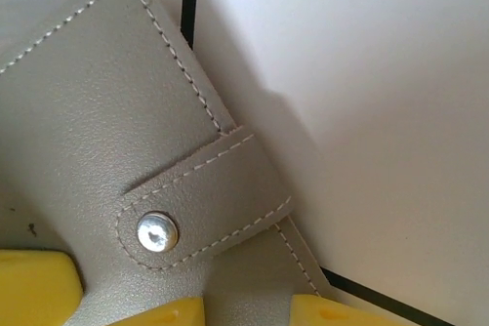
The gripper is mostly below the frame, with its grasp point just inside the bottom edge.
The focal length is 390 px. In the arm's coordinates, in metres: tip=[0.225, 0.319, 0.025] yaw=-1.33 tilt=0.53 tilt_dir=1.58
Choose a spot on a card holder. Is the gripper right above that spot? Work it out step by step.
Card holder: pixel (56, 130)
Going straight down, the gripper lands at: (251, 310)
Offset right in the picture ≈ -0.045 m
Offset up in the picture ≈ 0.043 m
Picture right, in the arm's axes = (cos(yaw), sin(yaw)) = (cos(-1.33), sin(-1.33)) = (0.238, -0.971)
Picture up, in the arm's axes = (-sin(yaw), cos(yaw)) = (0.971, 0.238)
Move = offset right × picture right + offset up × picture up = -0.045 × (0.238, -0.971) + 0.043 × (0.971, 0.238) = (0.031, 0.054) m
Goal = tip + move = (0.225, 0.319) + (0.031, 0.054) = (0.256, 0.373) m
Length of the move = √(0.031² + 0.054²) = 0.062 m
Lined up (within 0.02 m)? 0.062 ≥ 0.02, so no
